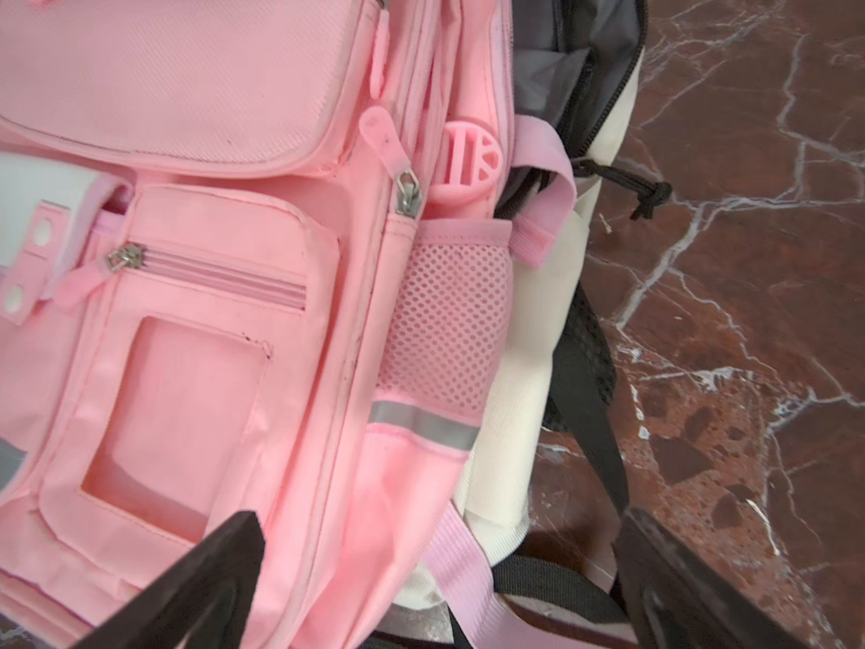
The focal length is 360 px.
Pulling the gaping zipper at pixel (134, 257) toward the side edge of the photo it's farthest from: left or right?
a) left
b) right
b) right

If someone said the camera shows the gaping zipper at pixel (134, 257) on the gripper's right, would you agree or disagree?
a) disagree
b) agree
a) disagree

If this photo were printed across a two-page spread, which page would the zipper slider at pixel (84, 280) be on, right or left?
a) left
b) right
a) left

